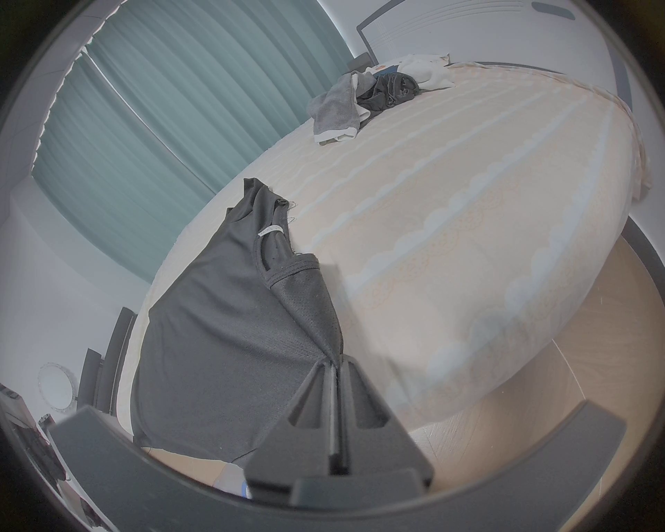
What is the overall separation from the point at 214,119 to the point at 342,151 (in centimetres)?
155.8

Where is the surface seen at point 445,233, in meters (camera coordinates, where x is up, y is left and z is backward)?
(0.023, -0.081, -0.114)

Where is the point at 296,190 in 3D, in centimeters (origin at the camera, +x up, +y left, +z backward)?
(13.1, 6.2, -29.5)

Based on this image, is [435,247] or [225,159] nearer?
[435,247]

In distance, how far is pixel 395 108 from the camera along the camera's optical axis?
1.123 feet

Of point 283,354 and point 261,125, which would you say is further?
point 261,125

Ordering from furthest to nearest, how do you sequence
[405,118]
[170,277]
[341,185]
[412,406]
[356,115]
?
[170,277] → [356,115] → [405,118] → [341,185] → [412,406]

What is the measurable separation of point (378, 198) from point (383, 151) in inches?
4.49

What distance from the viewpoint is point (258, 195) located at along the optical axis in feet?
1.055

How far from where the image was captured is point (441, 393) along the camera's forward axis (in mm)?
76

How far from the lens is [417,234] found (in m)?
0.127

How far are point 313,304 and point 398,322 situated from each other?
0.054 m

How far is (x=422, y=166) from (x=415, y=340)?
6.94 inches

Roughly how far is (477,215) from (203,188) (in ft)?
6.401

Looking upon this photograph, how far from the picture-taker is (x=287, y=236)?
0.710 ft

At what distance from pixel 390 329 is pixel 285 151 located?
2.386ft

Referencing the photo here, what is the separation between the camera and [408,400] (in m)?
0.082

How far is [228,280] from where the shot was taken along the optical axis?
0.217m

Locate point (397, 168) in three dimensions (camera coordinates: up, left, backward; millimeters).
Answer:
(115, -76, -189)

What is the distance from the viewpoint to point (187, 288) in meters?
0.278

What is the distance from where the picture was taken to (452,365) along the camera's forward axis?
0.255 ft

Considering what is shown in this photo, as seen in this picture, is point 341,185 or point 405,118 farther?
point 405,118

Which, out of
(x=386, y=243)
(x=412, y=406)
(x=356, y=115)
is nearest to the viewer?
(x=412, y=406)
